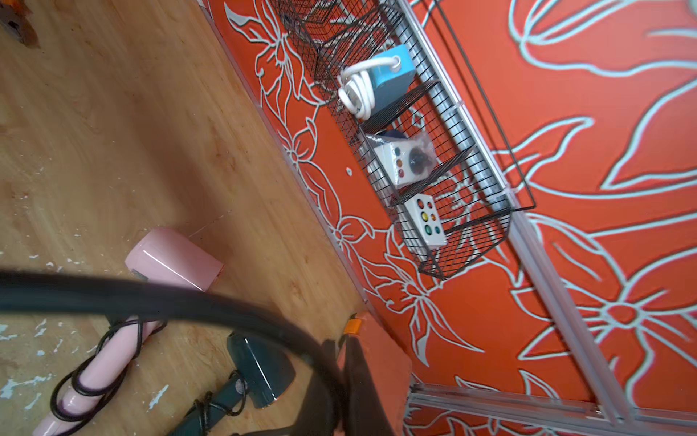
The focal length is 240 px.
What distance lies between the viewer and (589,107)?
34.0 cm

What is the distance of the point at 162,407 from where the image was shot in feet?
1.11

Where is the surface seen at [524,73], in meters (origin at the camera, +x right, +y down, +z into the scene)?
(0.277, -0.195, 0.366)

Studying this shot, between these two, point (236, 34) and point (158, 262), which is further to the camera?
point (236, 34)

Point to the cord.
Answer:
(151, 298)

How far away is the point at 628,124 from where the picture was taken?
0.33m

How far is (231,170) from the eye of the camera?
1.745 feet

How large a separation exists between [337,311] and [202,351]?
28.7cm

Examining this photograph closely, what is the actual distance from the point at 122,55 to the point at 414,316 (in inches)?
32.53

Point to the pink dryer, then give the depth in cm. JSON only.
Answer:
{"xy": [173, 260], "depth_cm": 34.9}

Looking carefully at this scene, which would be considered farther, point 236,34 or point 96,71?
point 236,34

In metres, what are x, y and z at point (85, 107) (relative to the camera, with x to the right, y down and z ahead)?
(-0.422, -0.161, 0.401)

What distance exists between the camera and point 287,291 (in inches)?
20.40

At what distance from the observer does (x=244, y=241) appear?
0.49 metres

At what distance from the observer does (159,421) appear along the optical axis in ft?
1.09

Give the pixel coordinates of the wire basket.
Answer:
(471, 226)

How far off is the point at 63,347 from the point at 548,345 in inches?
30.89

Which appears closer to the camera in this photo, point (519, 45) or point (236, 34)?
point (519, 45)

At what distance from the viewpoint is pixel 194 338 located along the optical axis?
1.275 ft

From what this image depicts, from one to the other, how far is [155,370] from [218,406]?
0.10 m
